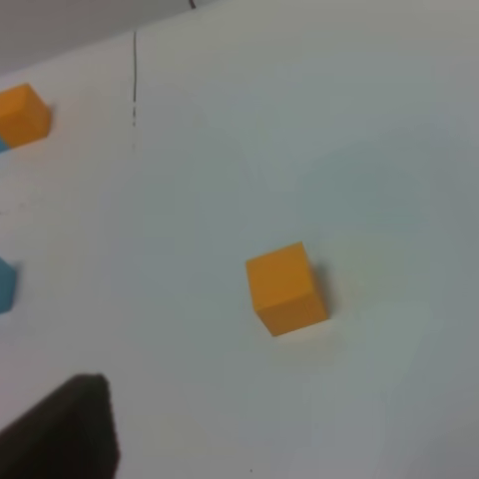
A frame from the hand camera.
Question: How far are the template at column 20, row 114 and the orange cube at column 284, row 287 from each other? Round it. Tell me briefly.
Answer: Straight line: 35 cm.

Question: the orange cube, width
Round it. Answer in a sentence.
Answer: It's about 4 cm across.

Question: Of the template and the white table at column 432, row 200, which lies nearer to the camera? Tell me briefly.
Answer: Looks like the white table.

